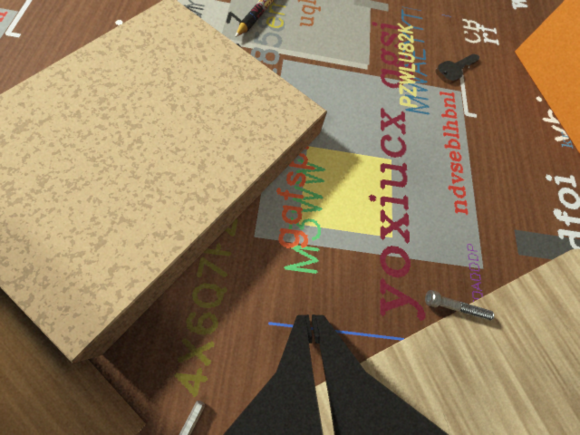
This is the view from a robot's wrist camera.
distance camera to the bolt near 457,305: 6.1 inches
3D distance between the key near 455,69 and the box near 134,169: 10.0 inches
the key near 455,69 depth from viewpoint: 8.9 inches
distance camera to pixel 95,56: 6.6 inches
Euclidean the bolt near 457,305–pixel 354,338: 2.4 inches
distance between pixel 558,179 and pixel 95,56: 13.0 inches
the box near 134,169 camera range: 5.7 inches
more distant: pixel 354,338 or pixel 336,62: pixel 336,62
